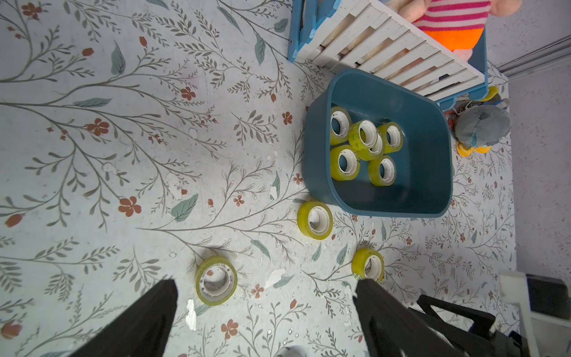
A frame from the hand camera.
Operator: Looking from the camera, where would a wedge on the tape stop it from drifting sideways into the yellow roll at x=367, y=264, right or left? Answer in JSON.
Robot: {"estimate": "right"}
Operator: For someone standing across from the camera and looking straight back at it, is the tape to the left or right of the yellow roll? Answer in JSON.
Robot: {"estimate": "right"}
